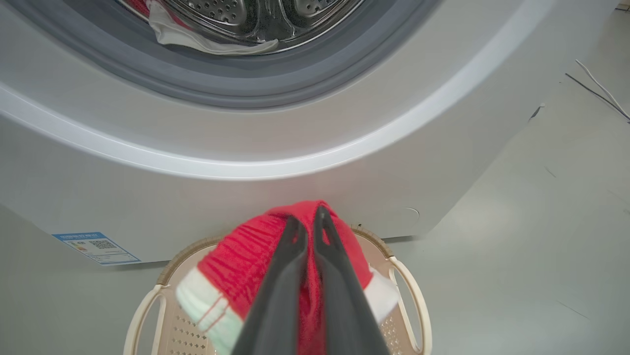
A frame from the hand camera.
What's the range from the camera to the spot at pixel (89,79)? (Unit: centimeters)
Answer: About 18.0 centimetres
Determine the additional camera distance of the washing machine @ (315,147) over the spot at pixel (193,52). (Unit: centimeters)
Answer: About 6.7 centimetres
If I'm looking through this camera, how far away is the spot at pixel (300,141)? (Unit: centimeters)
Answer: About 24.7 centimetres
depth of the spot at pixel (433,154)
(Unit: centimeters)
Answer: About 27.3 centimetres
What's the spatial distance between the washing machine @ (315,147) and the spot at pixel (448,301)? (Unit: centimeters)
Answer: About 34.7 centimetres
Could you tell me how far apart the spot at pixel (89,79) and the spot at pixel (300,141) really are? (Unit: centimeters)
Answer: About 18.1 centimetres
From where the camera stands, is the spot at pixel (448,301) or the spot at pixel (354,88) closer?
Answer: The spot at pixel (354,88)
